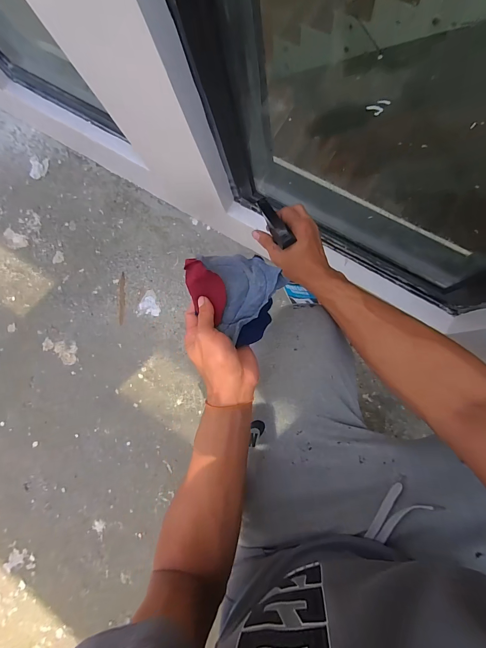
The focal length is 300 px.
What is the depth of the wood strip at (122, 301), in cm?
84.4
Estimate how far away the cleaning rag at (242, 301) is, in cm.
37.1
